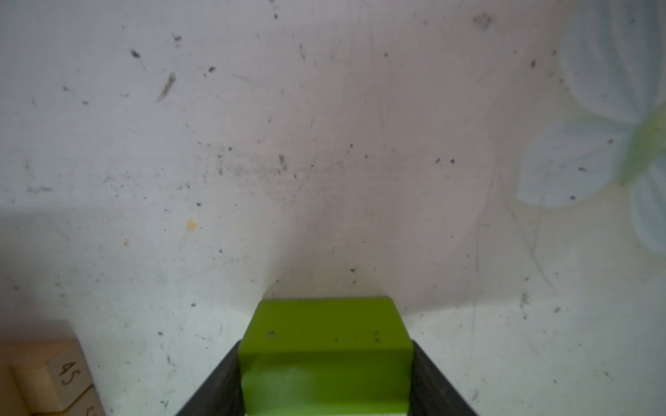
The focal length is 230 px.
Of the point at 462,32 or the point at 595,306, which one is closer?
the point at 462,32

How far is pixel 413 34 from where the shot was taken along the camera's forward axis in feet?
0.275

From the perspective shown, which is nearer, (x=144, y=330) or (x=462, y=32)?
(x=462, y=32)

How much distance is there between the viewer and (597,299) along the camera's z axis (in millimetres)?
108

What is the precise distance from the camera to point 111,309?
0.109 m

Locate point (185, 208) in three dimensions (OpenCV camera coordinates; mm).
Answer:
(-59, -5, 98)

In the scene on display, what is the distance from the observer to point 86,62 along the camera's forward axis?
0.085m

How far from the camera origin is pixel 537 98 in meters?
0.089

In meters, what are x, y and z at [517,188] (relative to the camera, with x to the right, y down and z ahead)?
(0.079, -0.012, 0.096)

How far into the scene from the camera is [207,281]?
0.347 ft

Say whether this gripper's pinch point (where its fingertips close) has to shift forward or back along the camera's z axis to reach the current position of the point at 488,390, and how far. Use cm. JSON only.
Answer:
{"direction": "forward", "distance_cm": 2.6}

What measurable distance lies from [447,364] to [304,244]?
9.2 centimetres

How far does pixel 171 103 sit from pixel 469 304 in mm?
150

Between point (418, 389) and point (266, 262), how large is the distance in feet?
0.236

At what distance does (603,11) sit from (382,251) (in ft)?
0.364

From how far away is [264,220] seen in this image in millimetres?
99

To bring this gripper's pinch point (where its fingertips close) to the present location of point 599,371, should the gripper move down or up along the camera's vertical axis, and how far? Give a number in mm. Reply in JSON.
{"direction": "down", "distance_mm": 21}

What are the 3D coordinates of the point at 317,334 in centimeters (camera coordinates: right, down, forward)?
(-0.3, 3.9, 8.5)

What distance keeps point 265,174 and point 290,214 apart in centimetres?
1.9

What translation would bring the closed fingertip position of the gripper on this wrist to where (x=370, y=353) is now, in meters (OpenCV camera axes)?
(0.016, -0.008, -0.016)

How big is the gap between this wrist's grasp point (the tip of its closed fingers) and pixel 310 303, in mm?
19

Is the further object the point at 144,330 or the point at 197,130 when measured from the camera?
the point at 144,330

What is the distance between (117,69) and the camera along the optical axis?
0.086m

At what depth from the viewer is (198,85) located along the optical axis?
0.287ft

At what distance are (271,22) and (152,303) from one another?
0.399 feet
